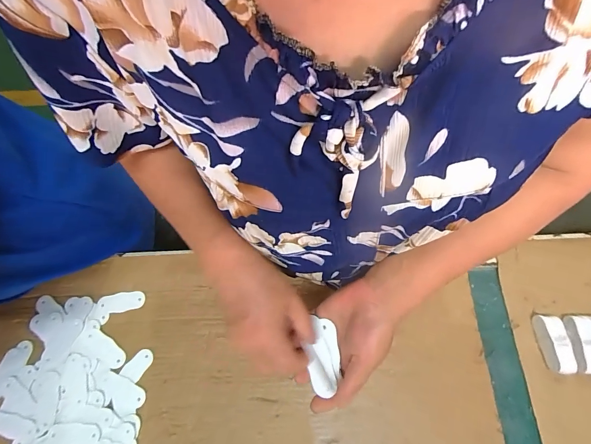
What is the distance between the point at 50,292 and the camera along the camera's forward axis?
52.4cm

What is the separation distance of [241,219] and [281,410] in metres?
0.33

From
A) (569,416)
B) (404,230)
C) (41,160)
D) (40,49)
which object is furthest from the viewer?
(569,416)

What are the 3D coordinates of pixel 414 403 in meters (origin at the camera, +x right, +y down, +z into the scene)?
(0.167, 0.255, 0.451)

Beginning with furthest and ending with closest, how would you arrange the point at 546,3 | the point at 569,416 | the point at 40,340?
the point at 40,340 > the point at 569,416 > the point at 546,3

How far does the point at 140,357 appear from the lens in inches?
18.99

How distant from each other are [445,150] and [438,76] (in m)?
0.05

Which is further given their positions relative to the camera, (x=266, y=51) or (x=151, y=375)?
(x=151, y=375)

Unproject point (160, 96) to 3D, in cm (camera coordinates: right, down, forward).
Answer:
(-7.6, -7.0, 18.0)

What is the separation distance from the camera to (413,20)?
0.440ft

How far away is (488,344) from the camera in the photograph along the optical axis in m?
0.48

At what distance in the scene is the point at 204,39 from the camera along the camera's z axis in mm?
153

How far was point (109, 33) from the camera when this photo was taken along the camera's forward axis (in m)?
0.16

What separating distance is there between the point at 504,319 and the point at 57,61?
1.972 feet

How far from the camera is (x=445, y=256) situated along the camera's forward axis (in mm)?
298

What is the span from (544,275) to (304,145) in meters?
0.54

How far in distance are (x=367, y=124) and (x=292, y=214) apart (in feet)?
0.29

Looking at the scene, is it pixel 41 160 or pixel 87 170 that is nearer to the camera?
pixel 41 160

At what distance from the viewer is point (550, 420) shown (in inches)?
17.40

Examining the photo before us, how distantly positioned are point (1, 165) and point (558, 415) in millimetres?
756

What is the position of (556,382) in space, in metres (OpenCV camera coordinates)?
(0.375, 0.230, 0.461)

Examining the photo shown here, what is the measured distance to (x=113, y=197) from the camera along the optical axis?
1.675ft

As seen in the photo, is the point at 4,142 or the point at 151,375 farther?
the point at 151,375
